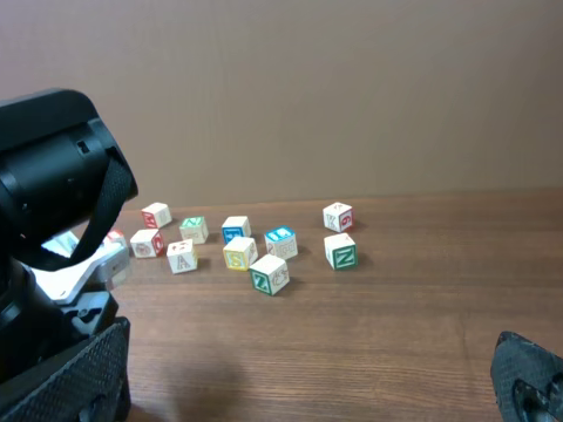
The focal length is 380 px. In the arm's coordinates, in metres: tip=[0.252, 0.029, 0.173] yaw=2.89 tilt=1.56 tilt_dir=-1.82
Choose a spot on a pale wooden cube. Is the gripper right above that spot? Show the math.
Pale wooden cube: pixel (241, 253)
Spot straight below the gripper: below the image
Gap right in the image ≈ -0.104 m
Gap up in the image ≈ 0.324 m
Image right, in the arm's axes = (cos(yaw), sin(yaw)) = (cos(2.89), sin(2.89)) = (-0.969, 0.249)
Image up, in the arm's axes = (-sin(yaw), cos(yaw)) = (-0.249, -0.969)
Move = gap right · image right + gap up · image up = -0.104 · (-0.969, 0.249) + 0.324 · (-0.249, -0.969) = (0.020, -0.340) m
Goal = tip + move = (0.252, 0.029) + (0.020, -0.340) = (0.272, -0.311) m
Distance to move = √(0.020² + (-0.340)²) = 0.341 m
Lined up (within 0.02 m)? 0.341 ≥ 0.02, so no
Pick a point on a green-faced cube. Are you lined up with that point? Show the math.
Green-faced cube: pixel (280, 236)
Spot straight below the gripper: below the image
Gap right in the image ≈ -0.055 m
Gap up in the image ≈ 0.346 m
Image right, in the arm's axes = (cos(yaw), sin(yaw)) = (cos(2.89), sin(2.89)) = (-0.969, 0.249)
Image up, in the arm's axes = (-sin(yaw), cos(yaw)) = (-0.249, -0.969)
Move = gap right · image right + gap up · image up = -0.055 · (-0.969, 0.249) + 0.346 · (-0.249, -0.969) = (-0.033, -0.349) m
Goal = tip + move = (0.252, 0.029) + (-0.033, -0.349) = (0.219, -0.320) m
Distance to move = √((-0.033)² + (-0.349)²) = 0.351 m
Lined up (within 0.02 m)? 0.351 ≥ 0.02, so no
